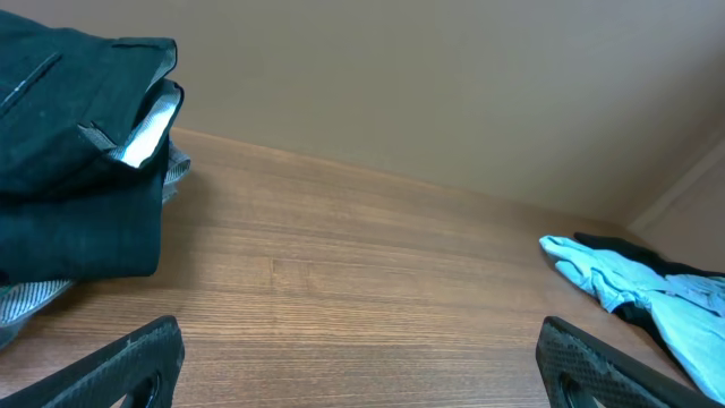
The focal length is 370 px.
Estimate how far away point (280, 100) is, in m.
0.565
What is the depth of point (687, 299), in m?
0.641
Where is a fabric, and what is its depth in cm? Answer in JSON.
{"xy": [636, 253], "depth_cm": 76.1}
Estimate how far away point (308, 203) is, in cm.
49.8
